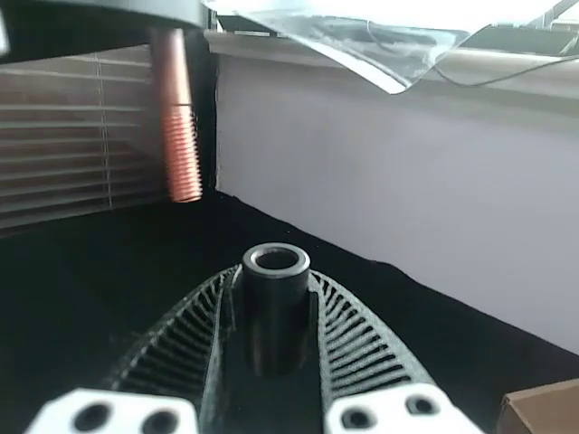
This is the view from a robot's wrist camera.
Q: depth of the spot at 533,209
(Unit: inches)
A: Somewhere near 16 in.
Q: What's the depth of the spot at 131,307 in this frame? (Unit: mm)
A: Around 470 mm.
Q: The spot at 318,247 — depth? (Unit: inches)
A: 25 in from the camera.
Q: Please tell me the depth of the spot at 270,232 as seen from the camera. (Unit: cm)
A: About 66 cm.
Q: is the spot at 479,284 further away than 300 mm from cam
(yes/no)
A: yes
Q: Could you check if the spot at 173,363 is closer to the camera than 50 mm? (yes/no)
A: no
